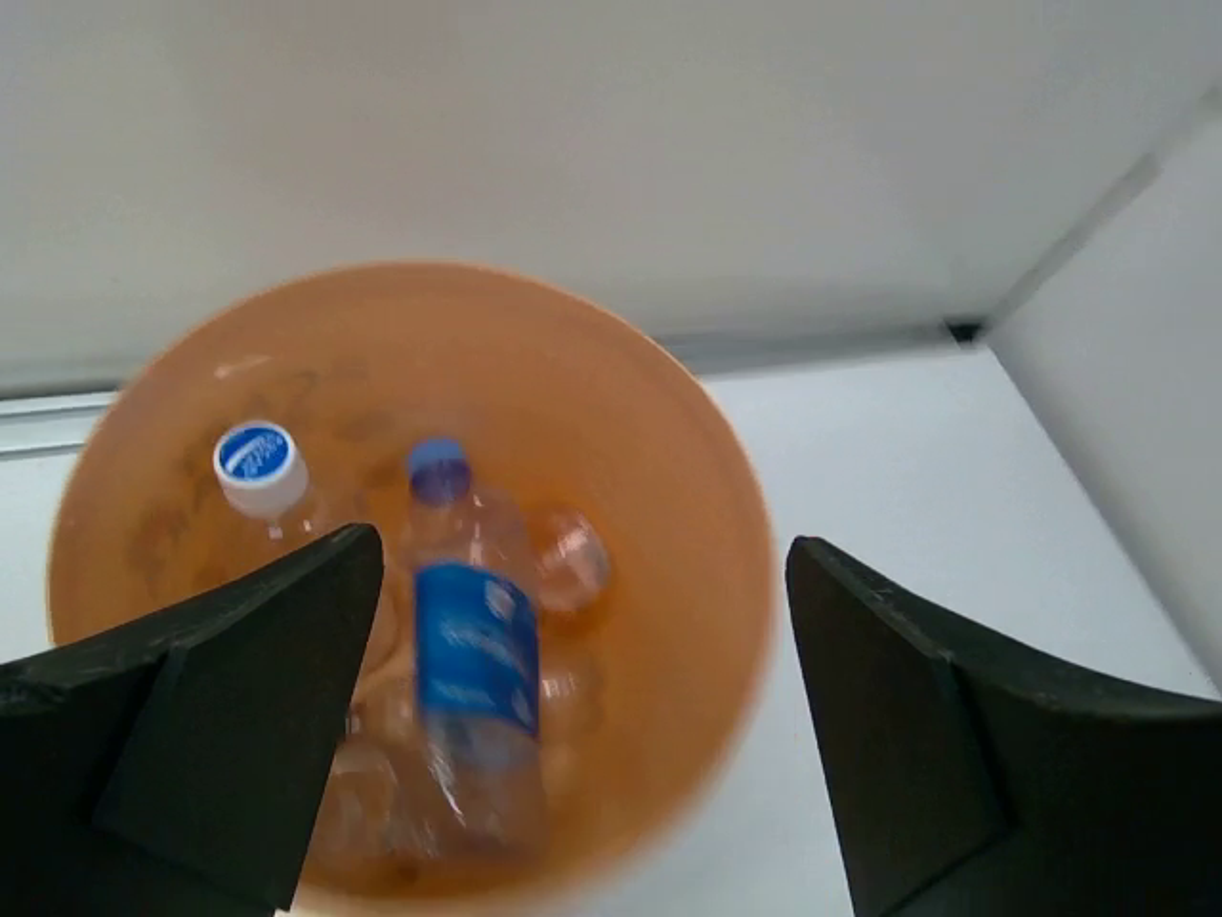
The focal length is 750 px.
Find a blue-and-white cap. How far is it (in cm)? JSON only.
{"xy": [260, 469], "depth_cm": 27.7}
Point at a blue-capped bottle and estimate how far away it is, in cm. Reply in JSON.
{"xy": [482, 725], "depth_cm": 26.6}
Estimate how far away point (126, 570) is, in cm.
25.8
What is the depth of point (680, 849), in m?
0.445
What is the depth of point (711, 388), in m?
0.641
